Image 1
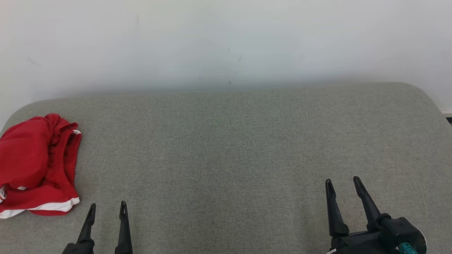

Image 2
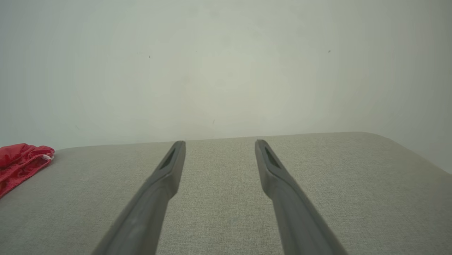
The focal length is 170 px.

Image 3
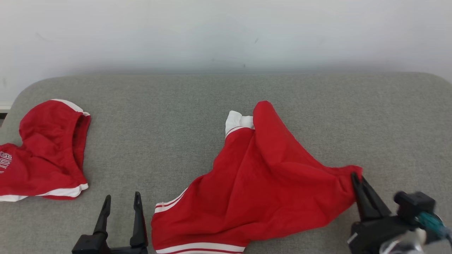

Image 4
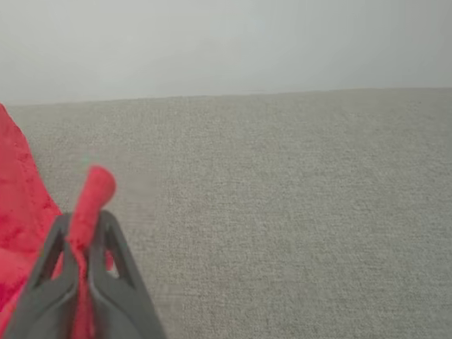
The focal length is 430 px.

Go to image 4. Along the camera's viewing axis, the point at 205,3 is 55.7 cm out.
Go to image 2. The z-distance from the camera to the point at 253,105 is 62.2 cm.
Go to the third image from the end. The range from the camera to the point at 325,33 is 51.2 cm.
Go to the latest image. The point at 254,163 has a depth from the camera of 32.7 cm.
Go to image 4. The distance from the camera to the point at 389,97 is 46.0 cm.
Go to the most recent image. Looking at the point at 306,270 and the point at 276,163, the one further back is the point at 276,163.
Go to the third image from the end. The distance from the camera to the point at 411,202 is 23.6 cm.
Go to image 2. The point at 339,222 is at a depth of 22.1 cm.
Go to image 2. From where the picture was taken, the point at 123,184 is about 33.7 cm away.
